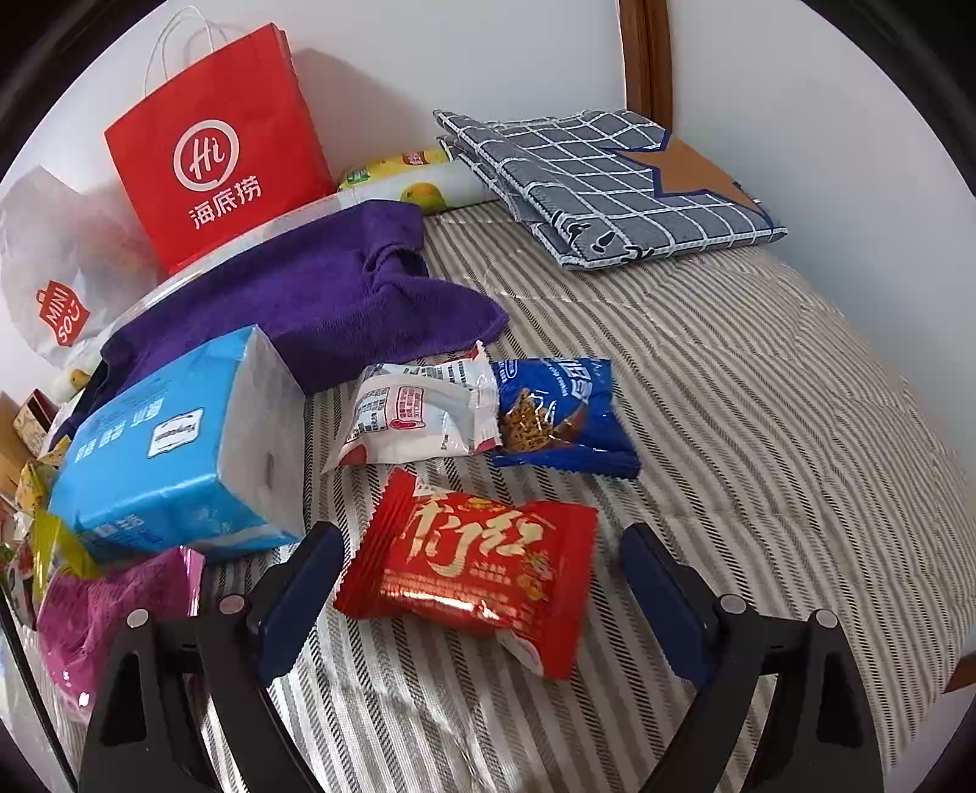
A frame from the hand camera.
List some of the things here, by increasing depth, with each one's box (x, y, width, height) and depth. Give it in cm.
red snack package: [334, 468, 263, 211], 9.3 cm
white snack package: [322, 342, 179, 132], 13.6 cm
blue snack package: [490, 358, 150, 121], 13.8 cm
purple towel: [64, 201, 444, 233], 23.4 cm
folded checkered cloth: [434, 110, 352, 158], 25.1 cm

